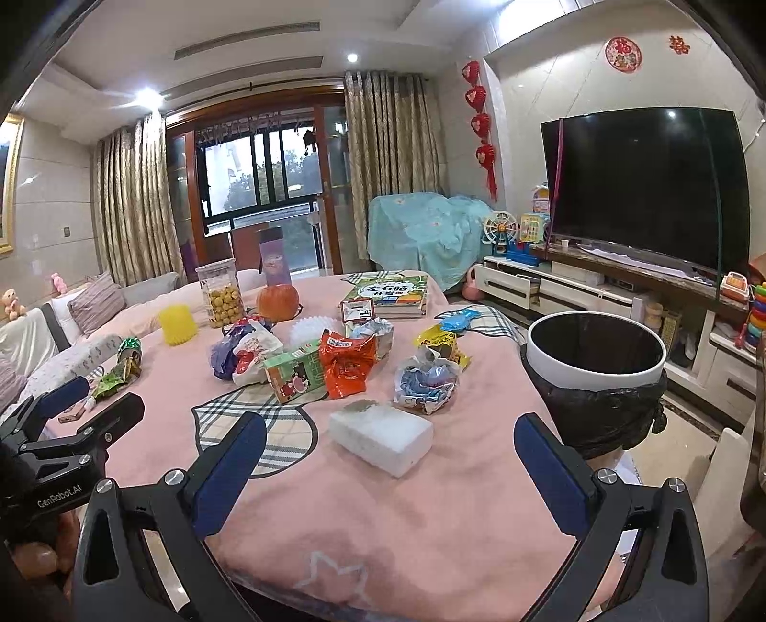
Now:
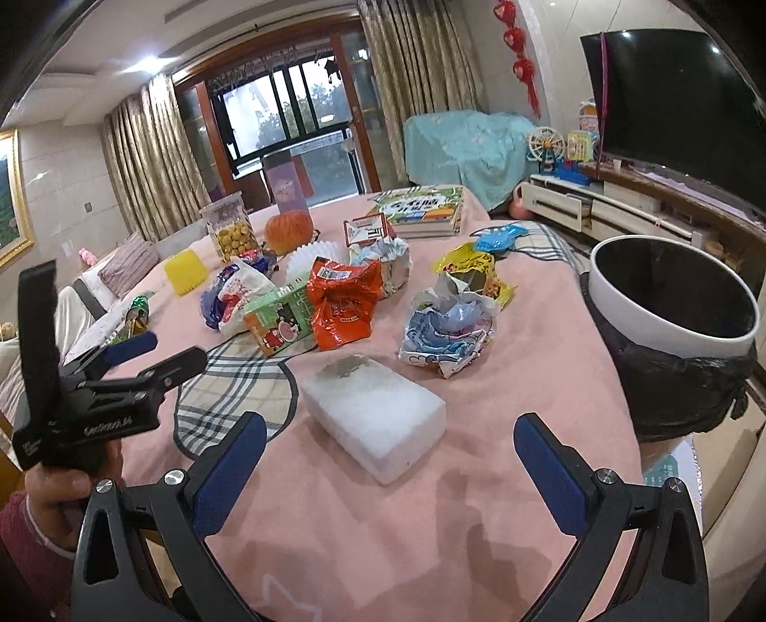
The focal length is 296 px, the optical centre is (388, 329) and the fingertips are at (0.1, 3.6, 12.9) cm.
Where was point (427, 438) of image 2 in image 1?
[423, 447]
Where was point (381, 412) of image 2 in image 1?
[390, 432]
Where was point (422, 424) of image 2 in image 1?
[419, 438]
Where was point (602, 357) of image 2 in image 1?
[536, 399]
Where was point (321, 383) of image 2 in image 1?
[346, 415]
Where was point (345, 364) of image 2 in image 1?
[360, 404]
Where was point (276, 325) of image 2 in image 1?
[291, 379]
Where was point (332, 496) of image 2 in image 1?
[359, 490]
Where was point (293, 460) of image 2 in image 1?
[323, 470]
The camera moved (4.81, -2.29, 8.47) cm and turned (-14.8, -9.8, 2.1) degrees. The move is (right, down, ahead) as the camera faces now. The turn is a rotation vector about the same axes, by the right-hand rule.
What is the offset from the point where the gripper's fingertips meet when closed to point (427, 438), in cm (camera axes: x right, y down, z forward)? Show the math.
Same point in image 1: (423, 447)
Lens distortion: small
Without the rotation = (423, 447) rotated by (14.8, 9.8, -2.1) degrees = (475, 365)
Parallax in y = 365 - 438 = -73 px
Pixels from centre = 365 - 329 = 36 px
Depth = (focal length × move down - pixels from centre × move ahead) / parallax = (296 × (-2.29) - 36 × 8.47) / (-73) = (-677.84 - 304.92) / (-73) = -982.76 / (-73) = 13.5 cm
Right of the camera ≈ 1.9 cm
Down from the camera ≈ 5.2 cm
From the fingertips = (right, down, depth) - fingertips = (1.9, 5.2, 13.5) - (0.1, 3.6, 12.9) = (1.8, 1.6, 0.6) cm
If I closed now, would that point be between the fingertips? maybe
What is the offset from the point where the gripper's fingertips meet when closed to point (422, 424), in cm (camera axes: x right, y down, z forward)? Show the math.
Same point in image 1: (419, 438)
Lens distortion: small
Without the rotation = (419, 438) rotated by (14.8, 9.8, -2.1) degrees = (471, 357)
Parallax in y = 357 - 424 = -67 px
Pixels from centre = 357 - 329 = 28 px
Depth = (focal length × move down - pixels from centre × move ahead) / parallax = (296 × (-2.29) - 28 × 8.47) / (-67) = (-677.84 - 237.16) / (-67) = -915 / (-67) = 13.7 cm
Right of the camera ≈ 1.6 cm
Down from the camera ≈ 4.6 cm
From the fingertips = (right, down, depth) - fingertips = (1.6, 4.6, 13.7) - (0.1, 3.6, 12.9) = (1.5, 1.0, 0.8) cm
If I closed now, would that point be between the fingertips? maybe
